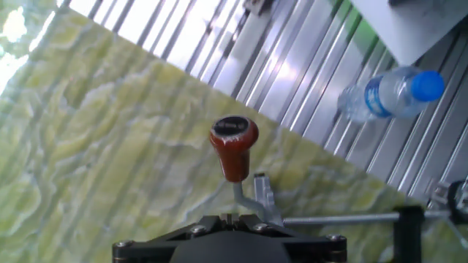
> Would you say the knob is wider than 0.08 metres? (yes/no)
No
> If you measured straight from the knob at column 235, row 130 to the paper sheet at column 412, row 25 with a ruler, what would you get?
I'd say 0.347 metres.
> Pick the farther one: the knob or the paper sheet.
The more distant is the paper sheet.
